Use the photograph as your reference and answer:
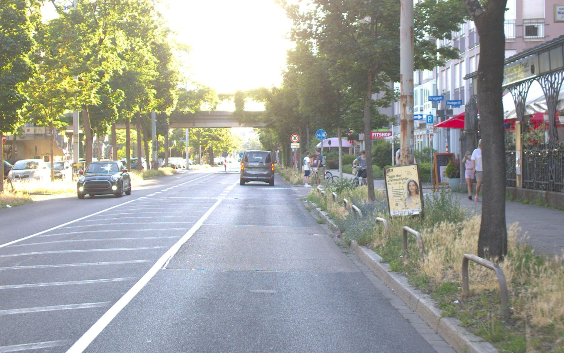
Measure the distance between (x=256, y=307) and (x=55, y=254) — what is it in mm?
6099

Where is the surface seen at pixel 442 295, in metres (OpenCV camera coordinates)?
(1.67, 1.26, 10.36)

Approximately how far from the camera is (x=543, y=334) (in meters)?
7.84

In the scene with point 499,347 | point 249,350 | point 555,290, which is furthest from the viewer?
point 555,290

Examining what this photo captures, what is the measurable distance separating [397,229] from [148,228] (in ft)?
22.7

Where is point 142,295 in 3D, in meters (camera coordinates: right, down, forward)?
(-1.53, 1.35, 11.23)

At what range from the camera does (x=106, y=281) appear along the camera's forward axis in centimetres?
1230

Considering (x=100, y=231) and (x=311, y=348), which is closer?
(x=311, y=348)

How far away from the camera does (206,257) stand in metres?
15.6

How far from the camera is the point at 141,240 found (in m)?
18.2

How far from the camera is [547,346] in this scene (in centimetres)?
727

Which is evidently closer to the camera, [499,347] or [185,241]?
[499,347]

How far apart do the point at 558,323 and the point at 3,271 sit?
7.85m

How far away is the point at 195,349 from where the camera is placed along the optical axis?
810 cm

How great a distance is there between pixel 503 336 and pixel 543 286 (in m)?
2.32

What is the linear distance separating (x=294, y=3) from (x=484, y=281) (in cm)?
1563

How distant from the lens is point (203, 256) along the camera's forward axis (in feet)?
51.3

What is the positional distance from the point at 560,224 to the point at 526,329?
10805 millimetres

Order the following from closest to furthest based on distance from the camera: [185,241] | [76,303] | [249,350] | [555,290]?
[249,350], [555,290], [76,303], [185,241]

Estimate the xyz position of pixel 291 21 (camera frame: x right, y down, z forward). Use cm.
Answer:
(29, -373, 2493)

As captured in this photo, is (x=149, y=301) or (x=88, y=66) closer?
(x=149, y=301)

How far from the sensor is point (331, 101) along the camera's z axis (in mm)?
31753

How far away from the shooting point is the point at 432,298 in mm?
10516
